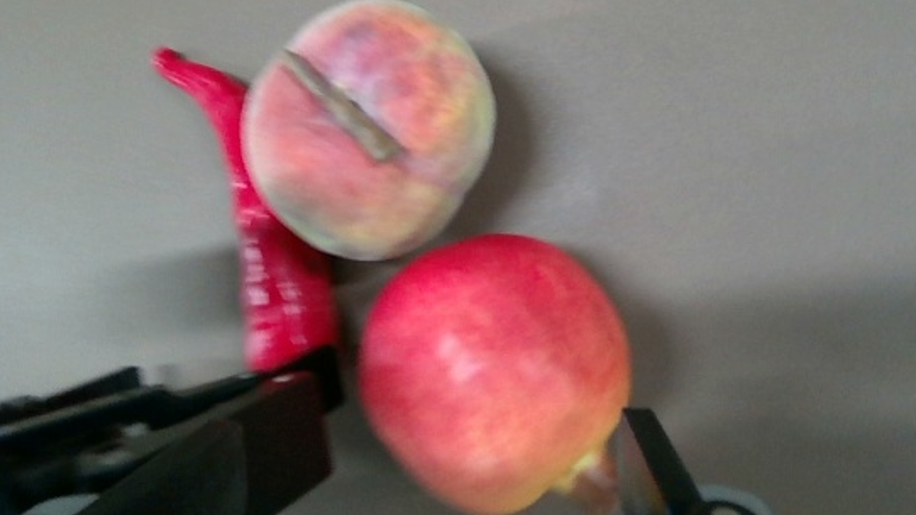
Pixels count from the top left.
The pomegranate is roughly 74 mm across.
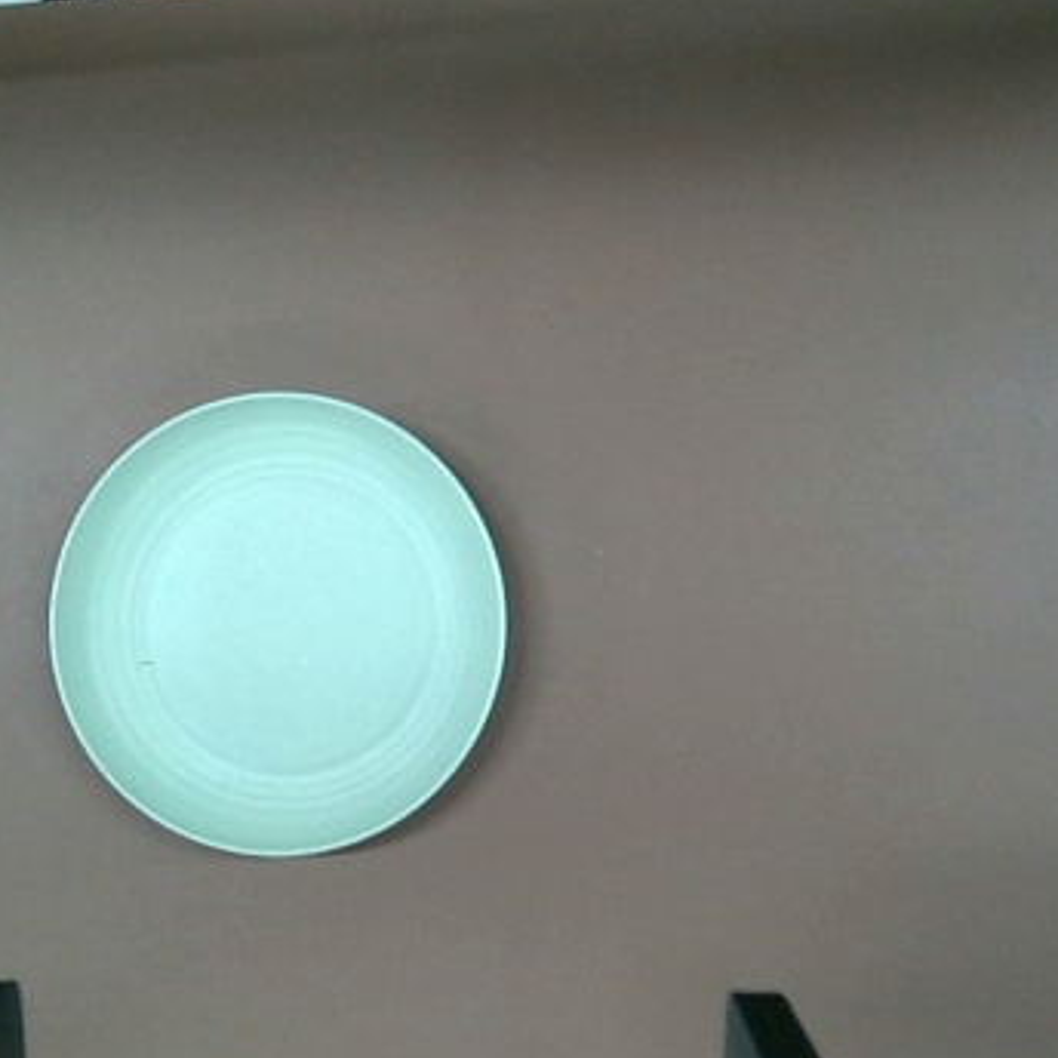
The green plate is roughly 230 mm across.
